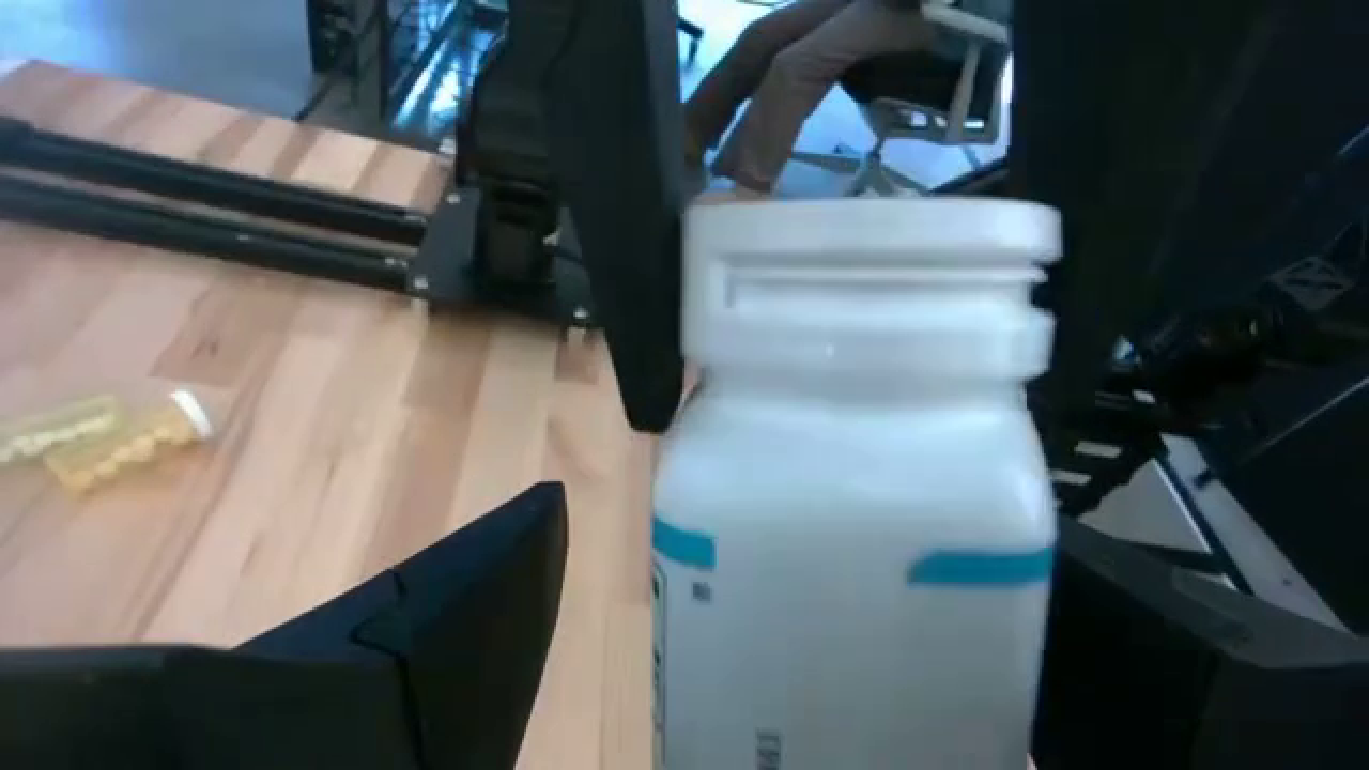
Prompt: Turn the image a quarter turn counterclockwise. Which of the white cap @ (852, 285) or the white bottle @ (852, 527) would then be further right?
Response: the white bottle

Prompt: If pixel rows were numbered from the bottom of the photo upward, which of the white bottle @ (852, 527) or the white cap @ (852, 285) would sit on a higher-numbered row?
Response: the white cap

